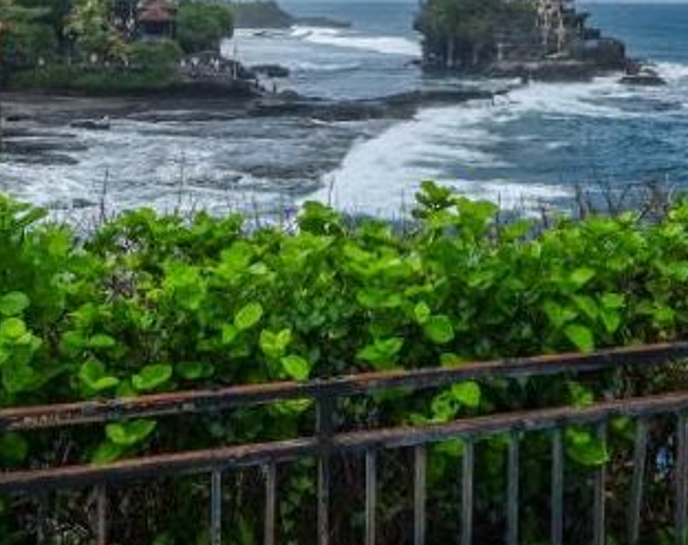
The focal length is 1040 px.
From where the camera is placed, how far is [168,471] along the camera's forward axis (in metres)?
3.14

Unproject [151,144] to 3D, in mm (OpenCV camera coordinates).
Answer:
(-10959, -7460, 61436)

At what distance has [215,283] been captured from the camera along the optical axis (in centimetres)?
327

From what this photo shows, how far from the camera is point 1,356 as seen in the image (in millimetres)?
2969

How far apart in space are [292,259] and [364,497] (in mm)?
797

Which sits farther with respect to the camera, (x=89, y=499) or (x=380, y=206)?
(x=380, y=206)

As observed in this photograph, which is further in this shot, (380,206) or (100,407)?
(380,206)

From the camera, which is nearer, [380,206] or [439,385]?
[439,385]

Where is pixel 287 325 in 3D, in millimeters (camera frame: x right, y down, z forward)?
(-161, 153, 3244)

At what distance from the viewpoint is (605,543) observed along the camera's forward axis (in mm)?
3648

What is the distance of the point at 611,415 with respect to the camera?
341 cm

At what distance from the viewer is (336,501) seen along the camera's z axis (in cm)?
353

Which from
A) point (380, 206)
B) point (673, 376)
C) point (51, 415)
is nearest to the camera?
point (51, 415)

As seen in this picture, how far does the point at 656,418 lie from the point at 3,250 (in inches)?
87.5

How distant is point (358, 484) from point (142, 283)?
97 centimetres

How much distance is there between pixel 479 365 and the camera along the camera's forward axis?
3.24 m

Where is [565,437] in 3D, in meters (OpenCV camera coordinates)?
(0.73, 0.54, 3.47)

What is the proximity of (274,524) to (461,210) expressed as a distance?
1.18 meters

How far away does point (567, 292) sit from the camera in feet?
11.1

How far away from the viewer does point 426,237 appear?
3.66 metres

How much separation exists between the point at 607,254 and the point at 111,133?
6648cm

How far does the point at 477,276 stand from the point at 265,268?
0.67m

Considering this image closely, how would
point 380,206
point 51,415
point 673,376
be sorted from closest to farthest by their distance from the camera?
1. point 51,415
2. point 673,376
3. point 380,206
